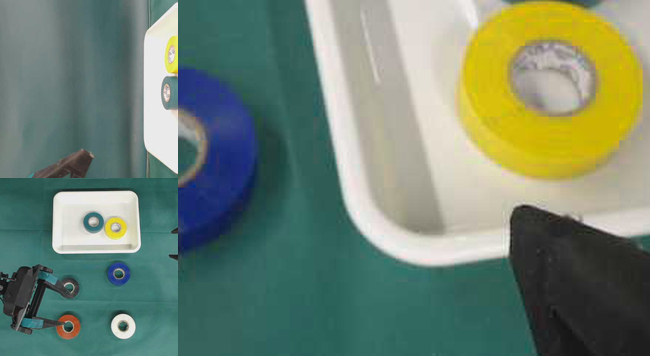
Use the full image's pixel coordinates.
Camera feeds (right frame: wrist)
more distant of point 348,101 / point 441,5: Point 441,5.
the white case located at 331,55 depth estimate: 357 mm.
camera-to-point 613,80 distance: 392 mm.
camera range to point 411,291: 363 mm.
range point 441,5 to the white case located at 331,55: 86 mm.
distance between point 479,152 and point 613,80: 61 mm.
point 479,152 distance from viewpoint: 393 mm.
